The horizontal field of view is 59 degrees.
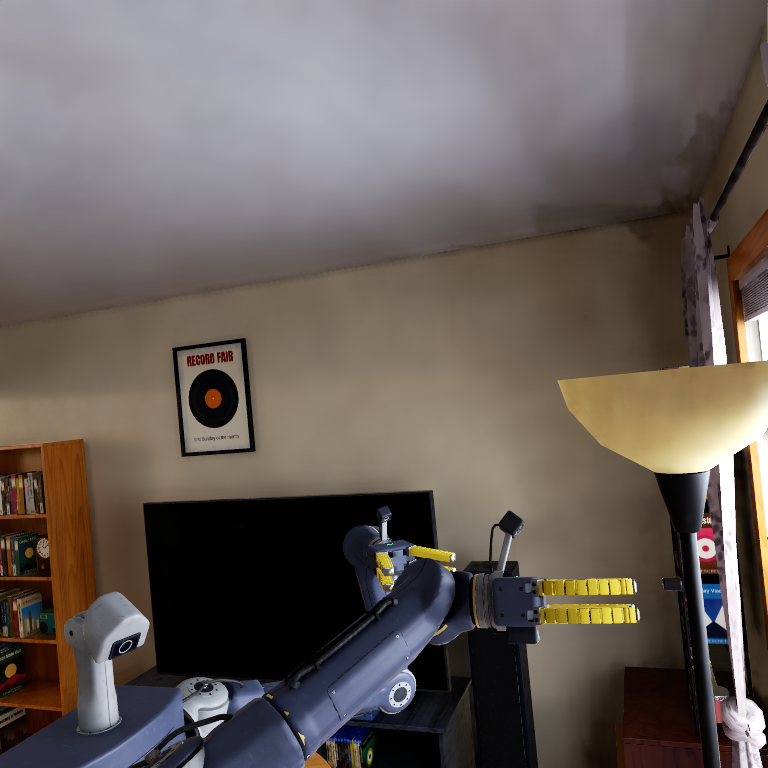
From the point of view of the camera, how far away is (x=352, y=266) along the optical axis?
322.7cm

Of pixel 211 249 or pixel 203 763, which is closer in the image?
pixel 203 763

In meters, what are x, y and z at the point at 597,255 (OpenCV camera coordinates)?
(0.904, -0.544, 2.855)

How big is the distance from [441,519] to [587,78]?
2.10 m

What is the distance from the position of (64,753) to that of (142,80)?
1.17 metres

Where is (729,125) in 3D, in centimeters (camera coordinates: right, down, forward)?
(91.3, -68.3, 178.3)

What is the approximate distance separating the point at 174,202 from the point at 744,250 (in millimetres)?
1569

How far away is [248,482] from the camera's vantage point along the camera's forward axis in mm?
3454

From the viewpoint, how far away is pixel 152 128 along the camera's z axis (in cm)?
150.1

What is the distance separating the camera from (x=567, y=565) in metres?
2.91

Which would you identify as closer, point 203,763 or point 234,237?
point 203,763

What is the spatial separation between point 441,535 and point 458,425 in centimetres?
51.5

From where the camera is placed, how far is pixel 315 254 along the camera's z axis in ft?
9.51

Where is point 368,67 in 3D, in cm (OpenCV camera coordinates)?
(-3.0, -61.8, 131.7)

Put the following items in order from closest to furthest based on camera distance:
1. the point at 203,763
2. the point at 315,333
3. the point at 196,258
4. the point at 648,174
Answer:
the point at 203,763
the point at 648,174
the point at 196,258
the point at 315,333

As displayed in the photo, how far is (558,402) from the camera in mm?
2917

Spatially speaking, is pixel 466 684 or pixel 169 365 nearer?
pixel 466 684

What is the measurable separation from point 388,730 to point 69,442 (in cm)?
224.2

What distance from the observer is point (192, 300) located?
3.56 m

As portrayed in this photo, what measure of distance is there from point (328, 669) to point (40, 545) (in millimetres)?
3473

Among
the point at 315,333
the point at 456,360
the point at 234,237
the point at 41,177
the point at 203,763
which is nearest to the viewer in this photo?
the point at 203,763

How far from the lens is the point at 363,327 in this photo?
3.23 meters

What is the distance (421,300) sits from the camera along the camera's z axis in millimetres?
3126
